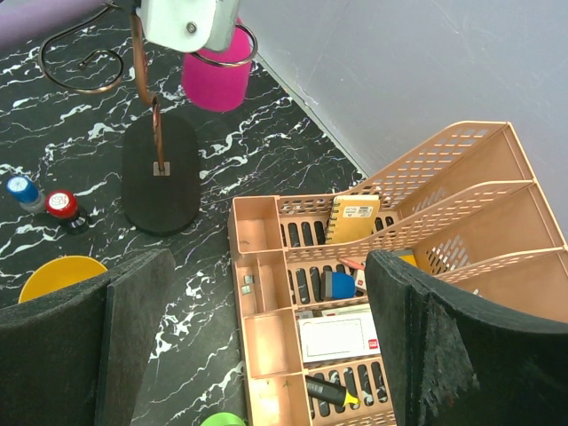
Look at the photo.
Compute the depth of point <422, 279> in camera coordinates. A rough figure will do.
105 mm

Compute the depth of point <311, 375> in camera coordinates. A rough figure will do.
511 mm

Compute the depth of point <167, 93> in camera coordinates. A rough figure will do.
645 mm

